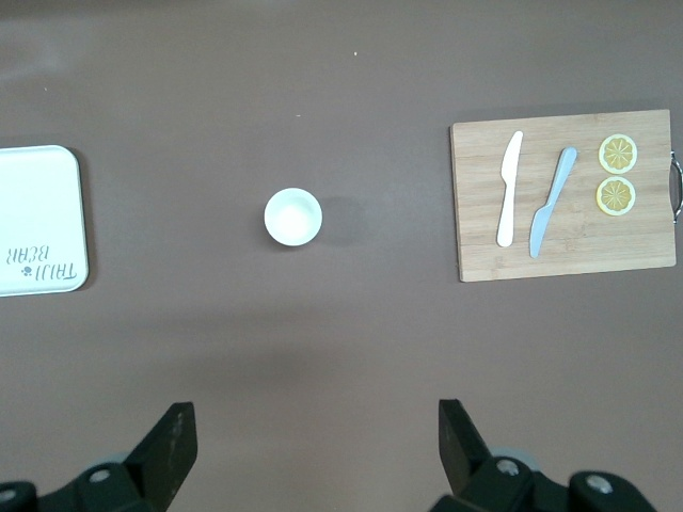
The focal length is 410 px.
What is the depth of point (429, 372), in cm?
63.4
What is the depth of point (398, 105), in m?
0.622
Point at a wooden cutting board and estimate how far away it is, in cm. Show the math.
Location: (587, 240)
Opposite edges: (559, 116), (569, 273)
Span in the image = √((569 - 559)² + (273 - 116)²) = 157 px
Actual span ≈ 23.7 cm
Depth = focal length · actual span / span in the image = 410 · 23.7 / 157 = 61.9 cm
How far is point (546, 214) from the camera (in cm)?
61.5
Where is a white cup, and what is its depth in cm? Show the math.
Location: (292, 216)
Opposite edges: (293, 188), (293, 245)
Span in the image = 245 - 188 = 57 px
Actual span ≈ 7.7 cm
Depth = focal length · actual span / span in the image = 410 · 7.7 / 57 = 55.4 cm
